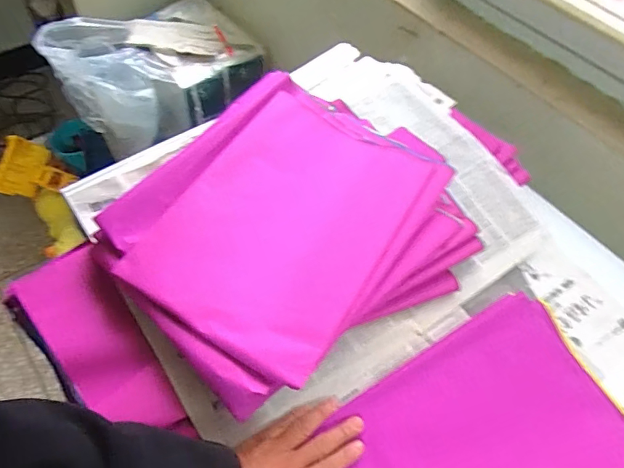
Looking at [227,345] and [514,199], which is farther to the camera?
[514,199]

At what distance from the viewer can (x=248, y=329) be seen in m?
0.475

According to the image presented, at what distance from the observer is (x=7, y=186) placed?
116.0cm

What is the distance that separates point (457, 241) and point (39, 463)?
48.6 centimetres

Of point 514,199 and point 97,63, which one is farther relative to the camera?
point 97,63

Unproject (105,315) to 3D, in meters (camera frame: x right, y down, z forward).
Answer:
(-0.224, 0.088, 0.492)

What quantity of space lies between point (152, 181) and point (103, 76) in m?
0.664

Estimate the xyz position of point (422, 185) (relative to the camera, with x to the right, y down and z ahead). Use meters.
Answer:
(0.141, -0.062, 0.605)

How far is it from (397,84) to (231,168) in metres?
0.336

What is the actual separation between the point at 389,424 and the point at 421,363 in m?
0.079

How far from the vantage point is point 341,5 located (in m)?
1.089

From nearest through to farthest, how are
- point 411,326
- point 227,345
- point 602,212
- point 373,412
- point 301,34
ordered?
1. point 227,345
2. point 373,412
3. point 411,326
4. point 602,212
5. point 301,34

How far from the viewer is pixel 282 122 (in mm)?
625

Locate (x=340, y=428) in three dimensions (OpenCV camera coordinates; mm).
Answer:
(31, 208, 499)

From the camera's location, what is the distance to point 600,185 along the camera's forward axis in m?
0.708

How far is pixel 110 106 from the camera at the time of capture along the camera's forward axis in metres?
1.082

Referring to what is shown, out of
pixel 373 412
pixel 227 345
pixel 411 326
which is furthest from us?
pixel 411 326

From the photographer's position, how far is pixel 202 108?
1130 millimetres

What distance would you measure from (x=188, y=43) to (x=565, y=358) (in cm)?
108.0

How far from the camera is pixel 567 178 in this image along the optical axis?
72.2 centimetres

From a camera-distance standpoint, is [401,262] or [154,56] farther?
[154,56]

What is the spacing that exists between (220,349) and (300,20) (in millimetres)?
1057

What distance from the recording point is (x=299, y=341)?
477 millimetres
